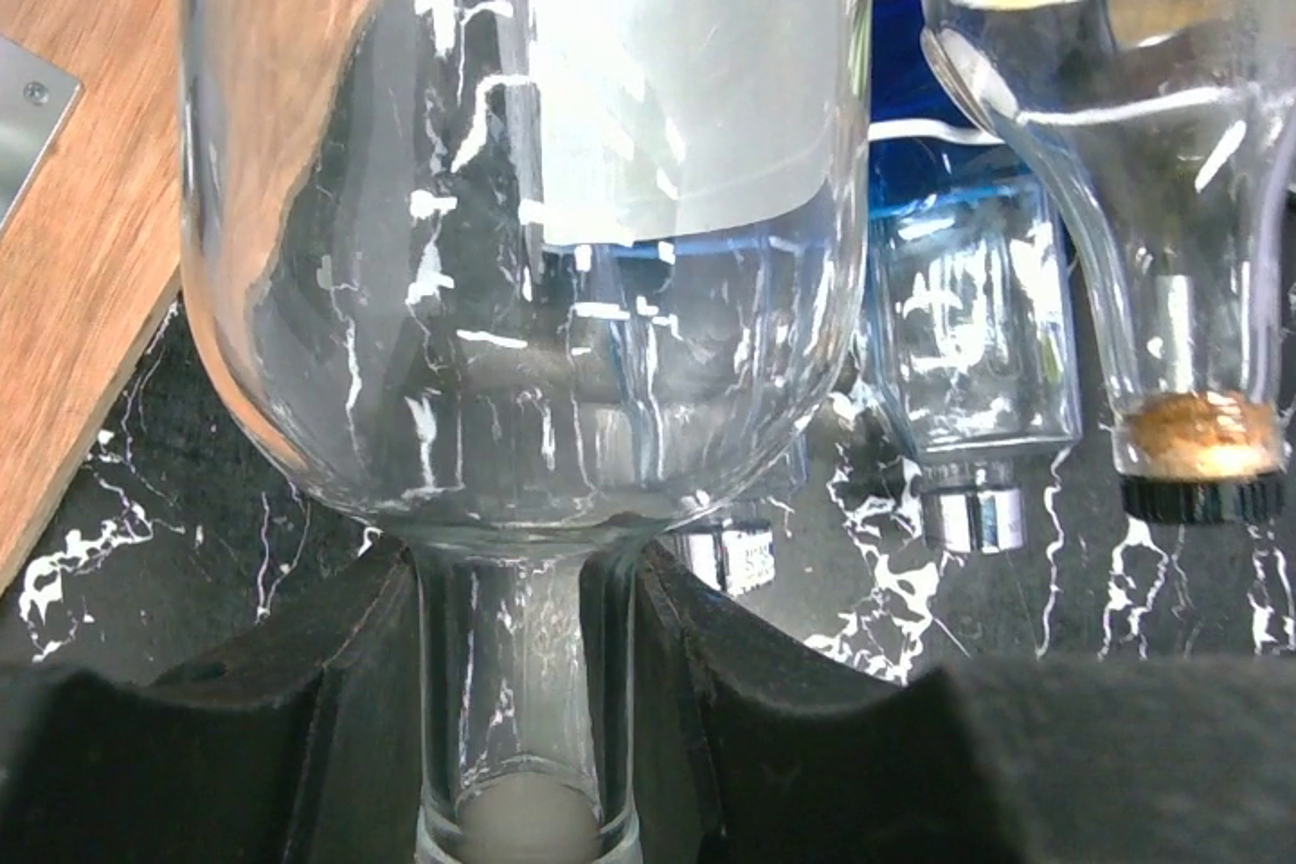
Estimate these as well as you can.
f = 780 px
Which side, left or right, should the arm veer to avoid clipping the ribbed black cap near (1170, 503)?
left

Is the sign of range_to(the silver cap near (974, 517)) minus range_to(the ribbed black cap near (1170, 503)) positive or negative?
positive

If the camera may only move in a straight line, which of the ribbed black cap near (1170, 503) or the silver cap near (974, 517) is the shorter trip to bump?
the ribbed black cap

